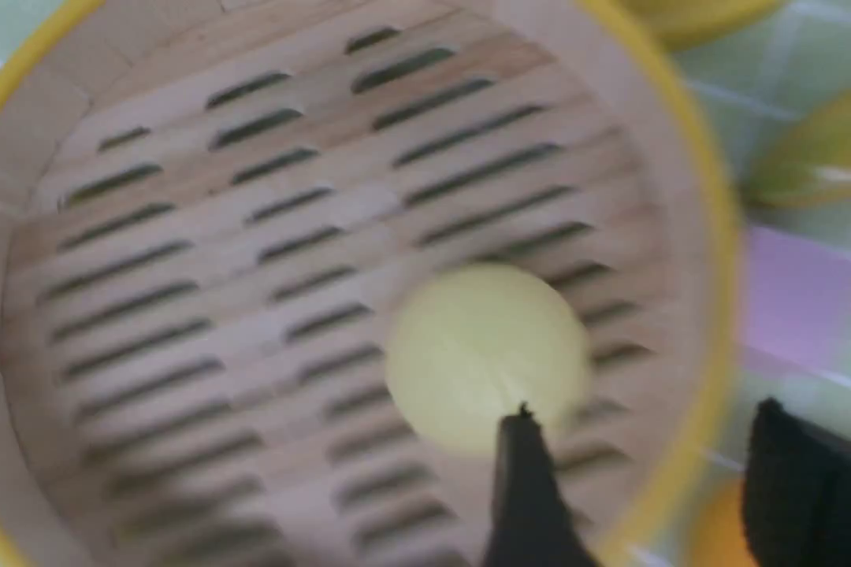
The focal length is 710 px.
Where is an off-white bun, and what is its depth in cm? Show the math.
Pixel: (488, 341)
Edge pixels: (388, 388), (584, 329)
Size in pixels = sqrt((584 - 388)^2 + (388 - 329)^2) = 205 px
Actual size ≈ 5.7 cm
Distance = focal length * actual size / size in pixels = 710 * 5.7 / 205 = 19.7 cm
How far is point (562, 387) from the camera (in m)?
0.192
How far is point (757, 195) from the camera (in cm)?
22.6
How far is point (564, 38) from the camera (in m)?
0.206
